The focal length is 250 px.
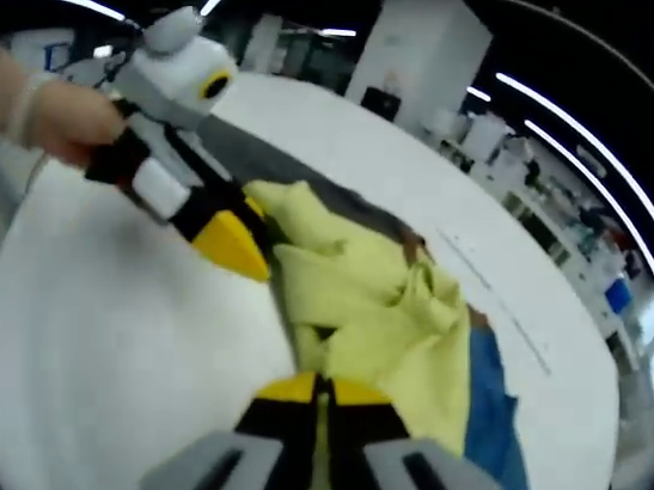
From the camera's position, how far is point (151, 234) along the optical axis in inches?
6.79

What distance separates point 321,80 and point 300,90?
12.557ft

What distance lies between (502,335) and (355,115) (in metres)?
0.928

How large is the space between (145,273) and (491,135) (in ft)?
8.250

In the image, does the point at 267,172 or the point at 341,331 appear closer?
the point at 341,331

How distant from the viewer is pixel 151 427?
8.0cm

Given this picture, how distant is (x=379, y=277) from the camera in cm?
17.5

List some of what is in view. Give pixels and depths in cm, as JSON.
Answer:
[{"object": "blue cloth", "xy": [488, 396], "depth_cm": 15.7}, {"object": "grey template sheet", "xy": [337, 201], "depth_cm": 30.4}, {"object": "garment", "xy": [373, 307], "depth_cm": 15.9}]

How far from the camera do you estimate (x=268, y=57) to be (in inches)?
154.77

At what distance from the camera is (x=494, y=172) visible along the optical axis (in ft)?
5.855

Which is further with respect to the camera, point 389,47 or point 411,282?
point 389,47

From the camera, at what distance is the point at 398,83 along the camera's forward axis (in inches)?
86.86

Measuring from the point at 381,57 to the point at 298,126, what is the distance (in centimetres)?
268.1

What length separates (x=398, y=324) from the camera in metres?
0.158

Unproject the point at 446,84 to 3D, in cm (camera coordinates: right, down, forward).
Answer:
(140.1, -188.8, 224.4)

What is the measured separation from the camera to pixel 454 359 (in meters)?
0.152

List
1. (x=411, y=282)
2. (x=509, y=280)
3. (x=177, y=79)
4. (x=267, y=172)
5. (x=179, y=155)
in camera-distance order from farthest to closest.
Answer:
(x=509, y=280)
(x=267, y=172)
(x=411, y=282)
(x=179, y=155)
(x=177, y=79)

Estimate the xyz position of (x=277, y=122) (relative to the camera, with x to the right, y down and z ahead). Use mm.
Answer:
(-106, -271, 499)
